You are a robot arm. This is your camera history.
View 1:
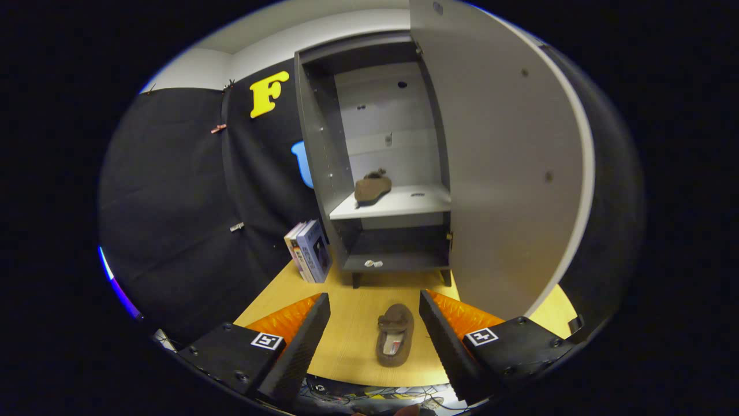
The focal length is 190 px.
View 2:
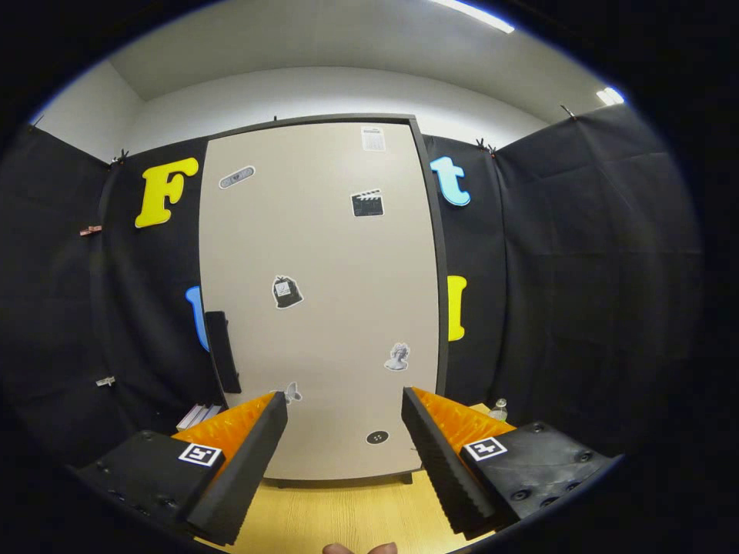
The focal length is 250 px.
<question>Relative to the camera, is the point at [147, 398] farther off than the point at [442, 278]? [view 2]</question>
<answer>yes</answer>
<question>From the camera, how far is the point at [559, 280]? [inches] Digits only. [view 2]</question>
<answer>31.9</answer>
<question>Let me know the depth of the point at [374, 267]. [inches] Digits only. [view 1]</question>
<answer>8.0</answer>
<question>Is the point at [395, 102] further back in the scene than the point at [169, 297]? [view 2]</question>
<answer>yes</answer>
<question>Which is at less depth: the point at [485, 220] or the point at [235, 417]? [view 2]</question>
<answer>point at [235, 417]</answer>
